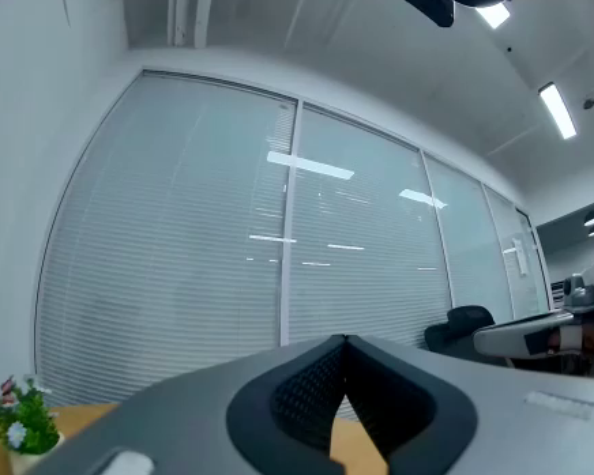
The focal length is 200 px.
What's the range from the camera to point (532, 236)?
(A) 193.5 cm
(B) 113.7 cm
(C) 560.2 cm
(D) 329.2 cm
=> A
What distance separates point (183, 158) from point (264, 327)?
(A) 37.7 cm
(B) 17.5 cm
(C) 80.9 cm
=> C
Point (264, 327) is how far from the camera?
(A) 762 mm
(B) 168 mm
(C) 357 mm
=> A
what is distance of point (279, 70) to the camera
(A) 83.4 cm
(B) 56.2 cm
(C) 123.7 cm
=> C
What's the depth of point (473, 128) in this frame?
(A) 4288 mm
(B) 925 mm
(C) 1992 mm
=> C
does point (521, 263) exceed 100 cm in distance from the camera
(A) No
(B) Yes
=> B
